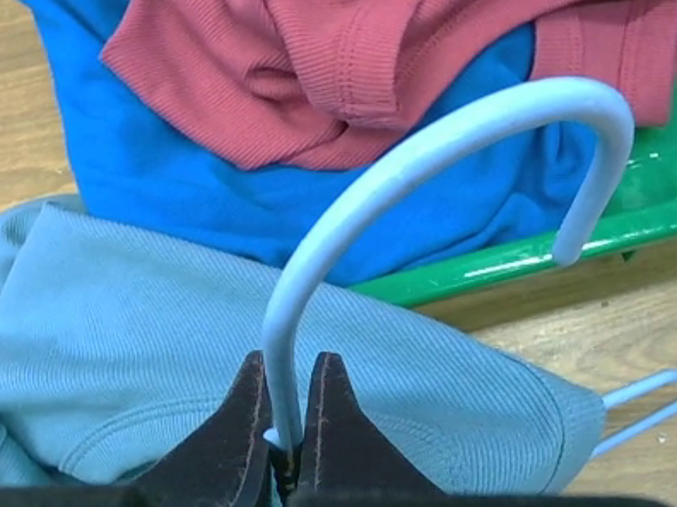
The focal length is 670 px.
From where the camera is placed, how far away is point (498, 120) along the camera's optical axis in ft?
0.250

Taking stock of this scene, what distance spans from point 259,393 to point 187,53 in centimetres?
18.6

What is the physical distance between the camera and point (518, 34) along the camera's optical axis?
0.255 m

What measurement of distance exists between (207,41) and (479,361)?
15.4 cm

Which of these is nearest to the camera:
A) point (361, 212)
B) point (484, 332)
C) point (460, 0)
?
point (361, 212)

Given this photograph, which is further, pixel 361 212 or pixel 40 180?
pixel 40 180

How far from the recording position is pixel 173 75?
0.261 meters

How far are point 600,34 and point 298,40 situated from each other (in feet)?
0.405

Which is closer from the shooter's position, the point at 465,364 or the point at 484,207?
the point at 465,364

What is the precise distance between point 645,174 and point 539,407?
0.129m

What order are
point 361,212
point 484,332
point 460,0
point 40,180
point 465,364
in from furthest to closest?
1. point 40,180
2. point 484,332
3. point 460,0
4. point 465,364
5. point 361,212

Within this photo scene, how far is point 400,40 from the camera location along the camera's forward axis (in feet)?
0.724

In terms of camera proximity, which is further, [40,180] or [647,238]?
[40,180]

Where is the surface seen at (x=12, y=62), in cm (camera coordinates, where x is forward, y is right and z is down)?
(34.9, -17.0, -10.0)

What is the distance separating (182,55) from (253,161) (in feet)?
0.169

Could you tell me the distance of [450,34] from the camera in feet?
0.800

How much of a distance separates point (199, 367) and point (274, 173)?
83 mm

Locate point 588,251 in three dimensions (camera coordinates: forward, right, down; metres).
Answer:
(0.216, 0.080, 0.000)

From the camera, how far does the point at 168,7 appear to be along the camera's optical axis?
266mm

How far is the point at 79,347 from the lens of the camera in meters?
0.235

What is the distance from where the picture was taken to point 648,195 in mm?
279

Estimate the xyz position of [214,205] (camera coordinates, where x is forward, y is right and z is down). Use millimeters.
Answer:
(242, -45, -17)

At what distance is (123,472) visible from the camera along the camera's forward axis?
234 mm
